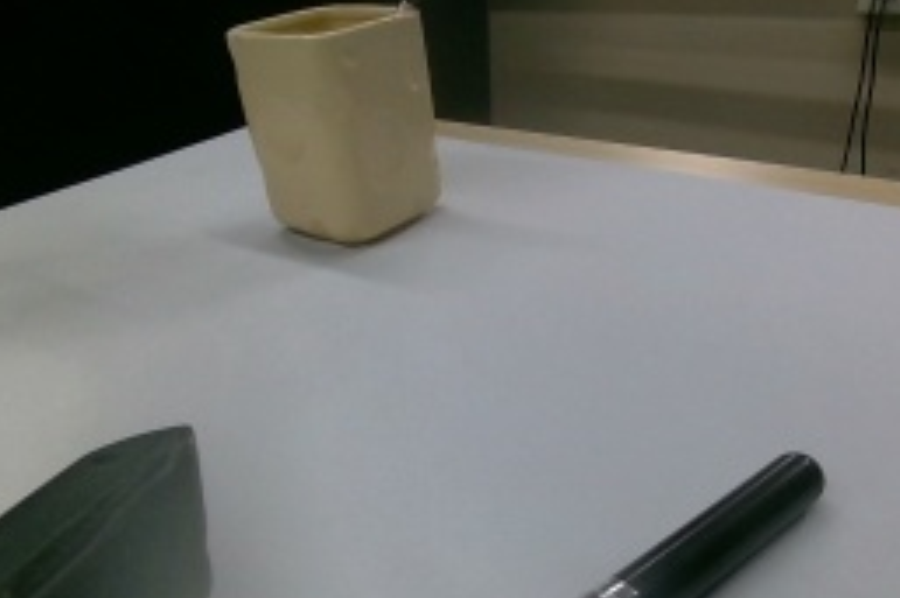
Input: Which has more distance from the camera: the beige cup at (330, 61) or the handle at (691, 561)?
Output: beige cup
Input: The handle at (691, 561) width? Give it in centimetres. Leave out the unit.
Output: 1.5
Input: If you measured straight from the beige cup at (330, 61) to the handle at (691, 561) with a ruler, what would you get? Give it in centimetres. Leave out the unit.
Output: 29.1
